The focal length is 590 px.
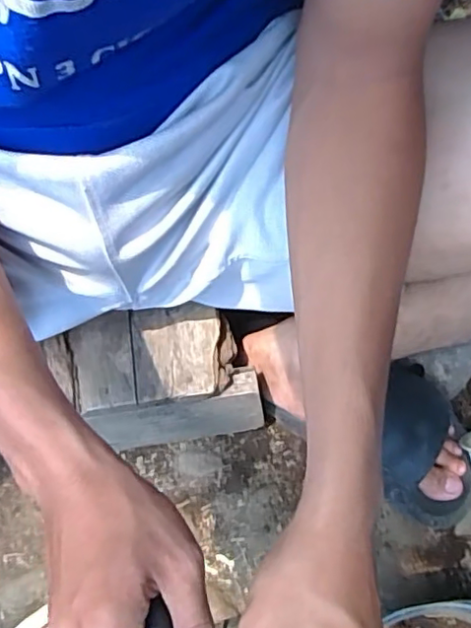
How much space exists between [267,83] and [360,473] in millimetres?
234

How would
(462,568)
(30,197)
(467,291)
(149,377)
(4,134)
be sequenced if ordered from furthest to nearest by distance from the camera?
(462,568), (149,377), (467,291), (30,197), (4,134)

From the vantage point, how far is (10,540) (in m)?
0.59

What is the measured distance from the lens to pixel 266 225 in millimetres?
403

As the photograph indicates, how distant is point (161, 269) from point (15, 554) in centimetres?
35.8

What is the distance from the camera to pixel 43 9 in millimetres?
246

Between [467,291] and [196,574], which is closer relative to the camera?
[196,574]

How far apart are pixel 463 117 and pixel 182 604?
309 mm

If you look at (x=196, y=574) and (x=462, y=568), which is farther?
(x=462, y=568)

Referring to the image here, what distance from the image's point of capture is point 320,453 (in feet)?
0.95

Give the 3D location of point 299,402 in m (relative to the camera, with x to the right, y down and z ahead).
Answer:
(0.058, 0.081, 0.527)

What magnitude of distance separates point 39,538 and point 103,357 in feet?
0.74

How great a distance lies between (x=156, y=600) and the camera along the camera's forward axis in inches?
11.76

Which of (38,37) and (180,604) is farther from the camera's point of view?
(180,604)

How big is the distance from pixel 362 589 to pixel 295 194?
0.687ft

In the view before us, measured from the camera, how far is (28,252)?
39.8 centimetres

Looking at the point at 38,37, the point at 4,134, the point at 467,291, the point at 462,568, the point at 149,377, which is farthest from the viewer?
the point at 462,568

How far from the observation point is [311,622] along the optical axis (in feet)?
0.85

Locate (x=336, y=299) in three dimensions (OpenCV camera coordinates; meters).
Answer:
(0.052, -0.007, 0.304)

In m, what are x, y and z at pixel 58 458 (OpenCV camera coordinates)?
(-0.089, 0.075, 0.305)

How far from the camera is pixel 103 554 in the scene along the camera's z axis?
28.6 cm

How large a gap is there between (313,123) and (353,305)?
0.319ft

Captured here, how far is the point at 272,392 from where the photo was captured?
1.806 ft
